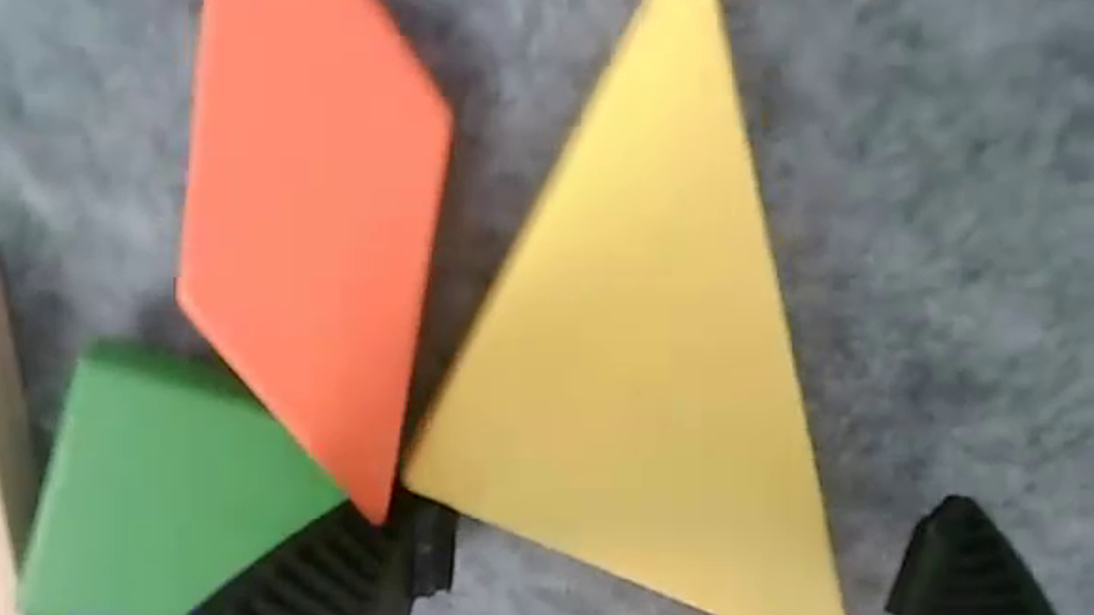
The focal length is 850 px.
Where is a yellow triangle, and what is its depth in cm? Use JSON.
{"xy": [617, 417], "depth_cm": 10.2}
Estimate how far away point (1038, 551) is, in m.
0.115
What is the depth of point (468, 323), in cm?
10.6
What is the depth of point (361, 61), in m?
0.083
